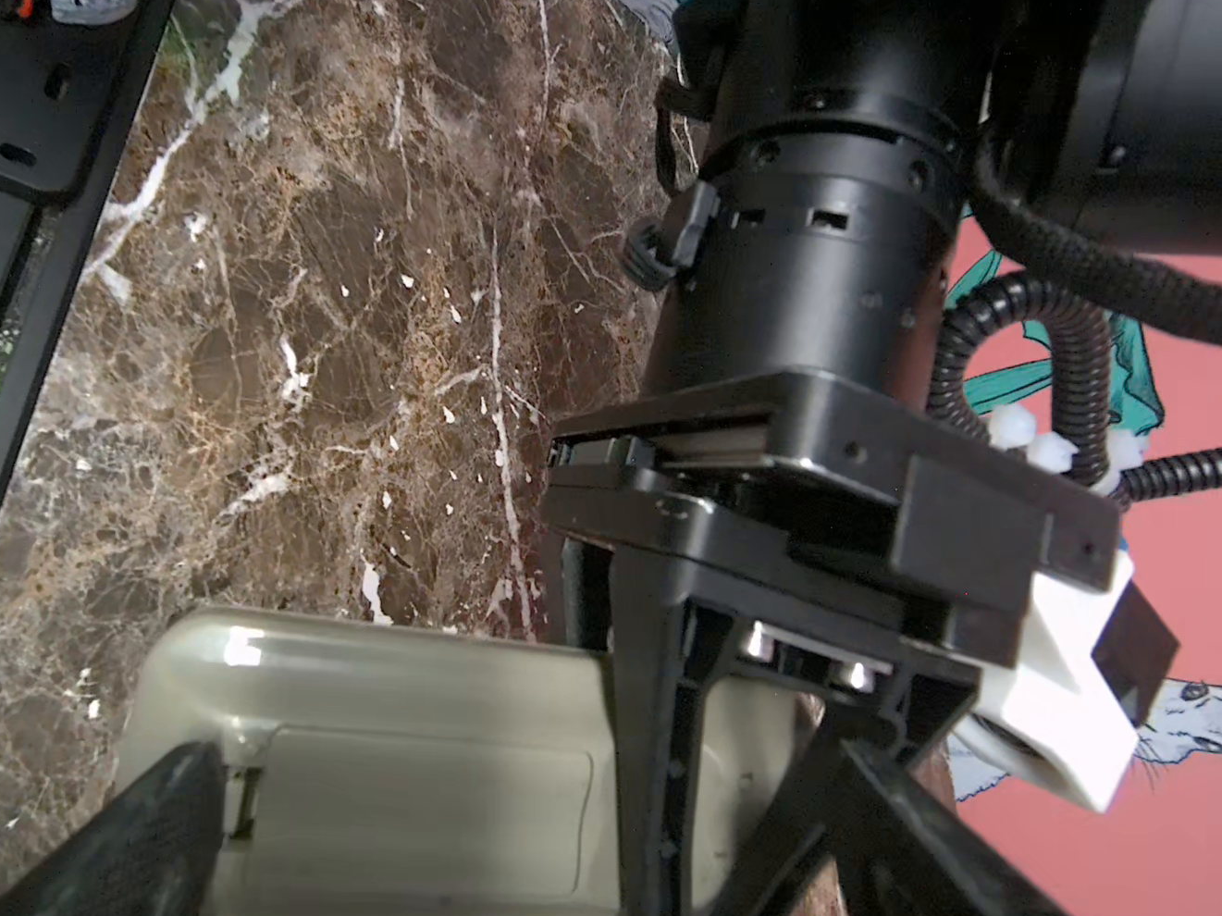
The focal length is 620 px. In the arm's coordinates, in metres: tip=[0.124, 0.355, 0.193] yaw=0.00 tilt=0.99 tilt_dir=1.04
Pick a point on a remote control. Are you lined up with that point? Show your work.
Remote control: at (407, 771)
Where the gripper would land if it went straight down: (464, 768)
Error right in the picture ≈ -0.009 m
Error up in the picture ≈ 0.000 m
Picture right, in the arm's axes = (cos(yaw), sin(yaw)) = (cos(0.00), sin(0.00)) = (1.000, 0.000)
Picture up, in the arm's axes = (-sin(yaw), cos(yaw)) = (0.000, 1.000)
Move = error right * picture right + error up * picture up = -0.009 * (1.000, 0.000) + 0.000 * (0.000, 1.000) = (-0.009, 0.000) m
New position = tip + move = (0.124, 0.355) + (-0.009, 0.000) = (0.115, 0.355) m
Length of the move = sqrt((-0.009)^2 + 0.000^2) = 0.009 m
Lined up (within 0.02 m)? 0.009 < 0.02, so yes
